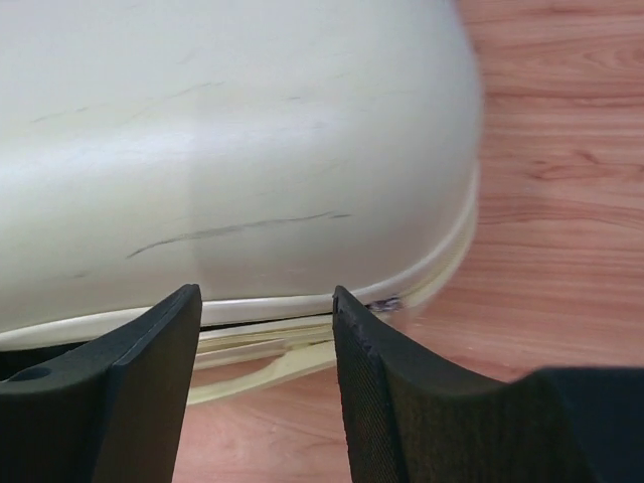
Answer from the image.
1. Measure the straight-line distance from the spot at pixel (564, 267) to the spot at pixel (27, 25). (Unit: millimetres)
382
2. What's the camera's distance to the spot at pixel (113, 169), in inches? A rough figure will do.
6
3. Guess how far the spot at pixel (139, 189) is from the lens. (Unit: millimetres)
165
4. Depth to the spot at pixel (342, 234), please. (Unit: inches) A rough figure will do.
7
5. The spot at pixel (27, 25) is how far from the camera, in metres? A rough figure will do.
0.20
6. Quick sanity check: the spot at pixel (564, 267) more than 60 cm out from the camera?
No.
